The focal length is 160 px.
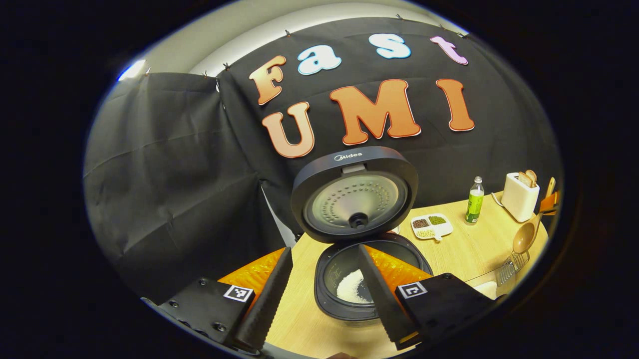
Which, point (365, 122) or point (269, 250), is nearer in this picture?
point (365, 122)

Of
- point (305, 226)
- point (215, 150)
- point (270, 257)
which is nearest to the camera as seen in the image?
point (270, 257)

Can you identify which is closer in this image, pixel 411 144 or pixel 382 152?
pixel 382 152

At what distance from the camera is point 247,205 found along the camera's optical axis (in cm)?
95.7

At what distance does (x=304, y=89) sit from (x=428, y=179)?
2.623ft

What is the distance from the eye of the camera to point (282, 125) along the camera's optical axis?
850 mm

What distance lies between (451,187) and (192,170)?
4.166ft

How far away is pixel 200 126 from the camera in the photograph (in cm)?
70.8

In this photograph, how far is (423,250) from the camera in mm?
394

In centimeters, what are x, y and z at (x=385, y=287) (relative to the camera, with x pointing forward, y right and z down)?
(7.1, 4.0, 7.3)

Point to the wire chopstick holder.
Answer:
(511, 267)

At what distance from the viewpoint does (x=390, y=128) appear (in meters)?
0.60

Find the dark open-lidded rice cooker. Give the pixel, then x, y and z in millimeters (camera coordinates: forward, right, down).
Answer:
[339,261], at (324, 46, 209)

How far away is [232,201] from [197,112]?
0.69 metres

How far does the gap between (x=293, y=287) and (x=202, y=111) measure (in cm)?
116.0

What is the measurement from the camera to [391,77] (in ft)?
1.67

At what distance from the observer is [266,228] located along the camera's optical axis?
111.9cm

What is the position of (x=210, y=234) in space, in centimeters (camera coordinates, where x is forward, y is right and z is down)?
(63.5, -55.3, 30.7)

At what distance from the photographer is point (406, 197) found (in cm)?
25.8
